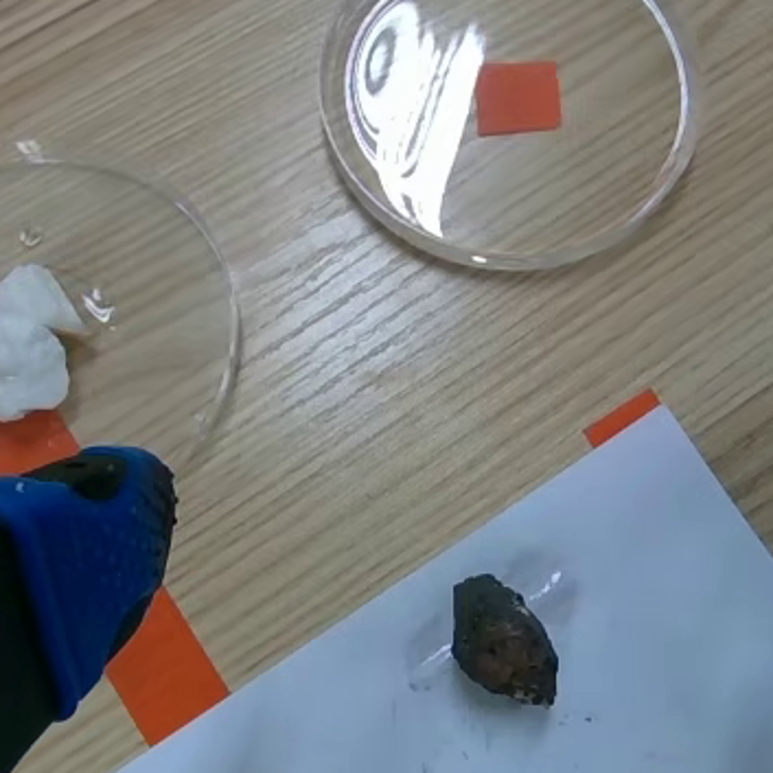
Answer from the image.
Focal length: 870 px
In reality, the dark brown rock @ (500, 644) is 20 millimetres wide.
